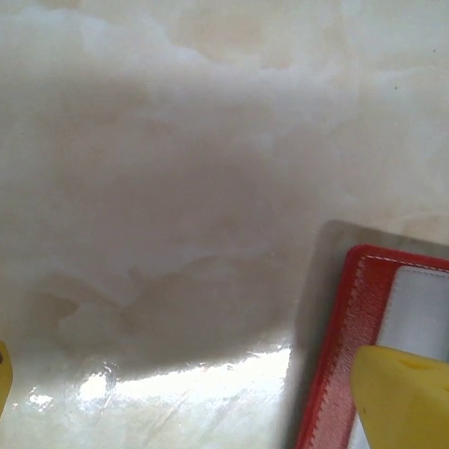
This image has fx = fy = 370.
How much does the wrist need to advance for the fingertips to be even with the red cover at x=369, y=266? about 23 mm
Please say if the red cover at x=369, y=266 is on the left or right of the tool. right
